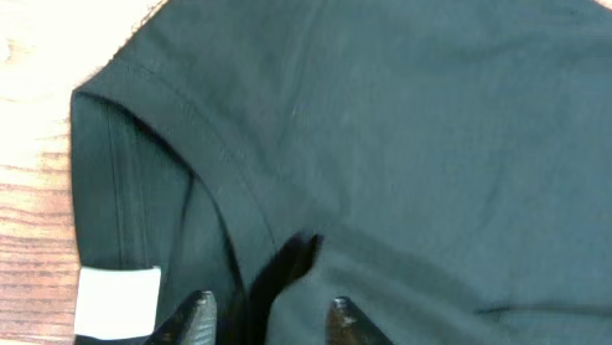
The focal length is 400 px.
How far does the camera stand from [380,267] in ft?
0.686

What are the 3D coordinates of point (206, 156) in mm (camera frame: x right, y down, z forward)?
(-47, -7, 186)

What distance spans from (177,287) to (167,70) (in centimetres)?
10.1

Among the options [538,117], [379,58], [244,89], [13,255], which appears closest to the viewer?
[13,255]

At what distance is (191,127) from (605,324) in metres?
0.271

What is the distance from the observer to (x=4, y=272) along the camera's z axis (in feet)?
0.506

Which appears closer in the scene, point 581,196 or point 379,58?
point 379,58

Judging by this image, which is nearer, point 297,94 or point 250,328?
point 250,328

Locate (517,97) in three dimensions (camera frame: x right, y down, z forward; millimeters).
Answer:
(130, -46, 259)

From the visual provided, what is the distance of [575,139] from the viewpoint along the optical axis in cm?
27.1

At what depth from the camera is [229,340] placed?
7.08 inches

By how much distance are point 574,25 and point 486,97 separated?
0.314 ft

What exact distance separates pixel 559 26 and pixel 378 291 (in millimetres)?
217

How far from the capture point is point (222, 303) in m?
0.179

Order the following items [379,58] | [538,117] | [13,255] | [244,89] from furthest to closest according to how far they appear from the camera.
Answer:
[538,117] → [379,58] → [244,89] → [13,255]

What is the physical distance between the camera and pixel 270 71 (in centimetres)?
20.4

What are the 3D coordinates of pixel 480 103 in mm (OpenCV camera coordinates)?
(103, -41, 248)

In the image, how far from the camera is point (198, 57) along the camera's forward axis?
19.2 cm

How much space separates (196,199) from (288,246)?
0.049 m

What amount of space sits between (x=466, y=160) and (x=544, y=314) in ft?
0.326

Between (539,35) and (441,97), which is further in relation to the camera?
(539,35)

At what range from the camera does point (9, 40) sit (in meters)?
0.163

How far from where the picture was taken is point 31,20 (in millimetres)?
167
